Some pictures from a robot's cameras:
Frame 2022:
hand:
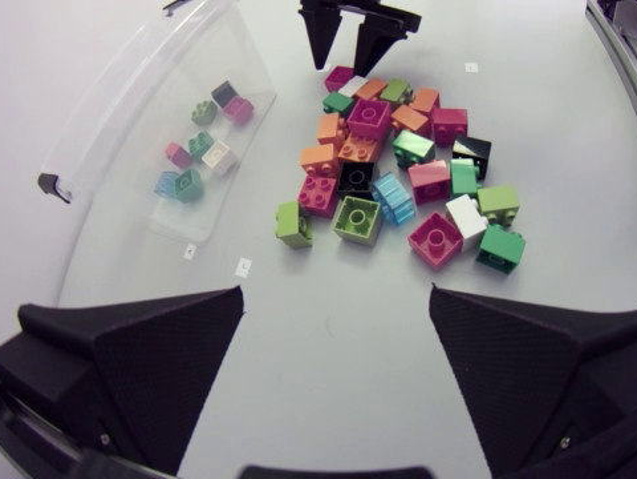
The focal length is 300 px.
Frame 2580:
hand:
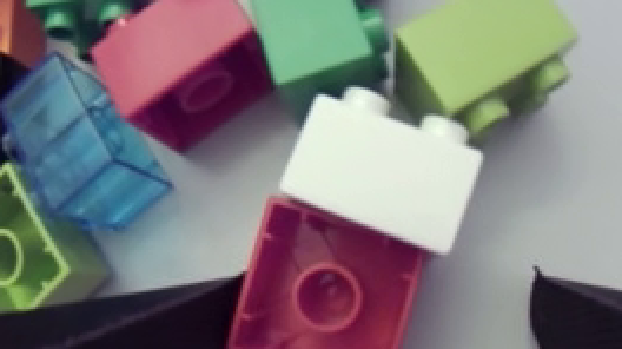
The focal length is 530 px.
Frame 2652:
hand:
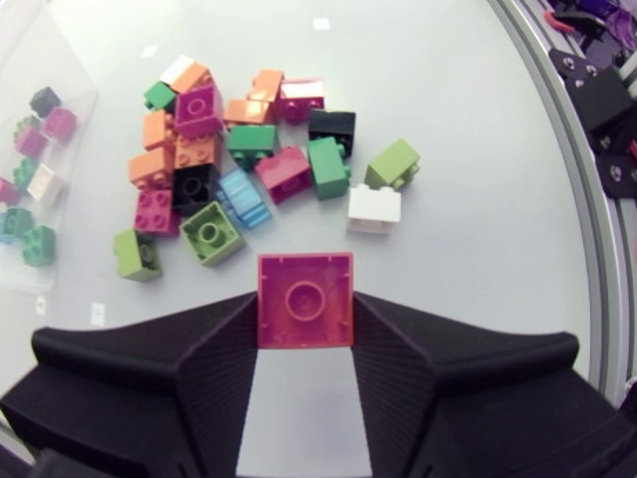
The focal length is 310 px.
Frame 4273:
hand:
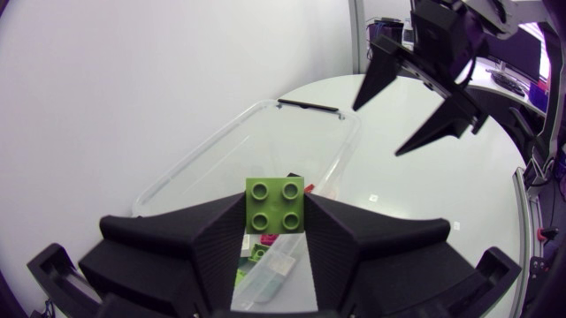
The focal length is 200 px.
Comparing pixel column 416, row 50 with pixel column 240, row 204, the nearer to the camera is pixel column 240, row 204.
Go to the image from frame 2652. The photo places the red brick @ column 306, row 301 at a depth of 9.7 cm.
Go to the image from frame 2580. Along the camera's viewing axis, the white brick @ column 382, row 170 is 9.2 cm out.
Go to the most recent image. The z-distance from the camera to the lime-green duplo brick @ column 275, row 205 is 9.8 cm.
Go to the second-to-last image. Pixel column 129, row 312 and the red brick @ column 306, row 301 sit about 18.3 cm from each other.
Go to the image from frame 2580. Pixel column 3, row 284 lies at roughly 10.9 cm from the camera.
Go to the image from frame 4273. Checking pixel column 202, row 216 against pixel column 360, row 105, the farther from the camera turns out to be pixel column 360, row 105.
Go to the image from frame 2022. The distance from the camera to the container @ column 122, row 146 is 19.3 cm.
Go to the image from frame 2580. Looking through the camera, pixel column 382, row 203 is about 9.1 cm away.
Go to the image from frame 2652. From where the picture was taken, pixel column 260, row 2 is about 28.0 cm away.
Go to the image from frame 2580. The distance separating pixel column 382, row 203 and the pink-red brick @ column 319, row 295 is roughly 2.4 cm.
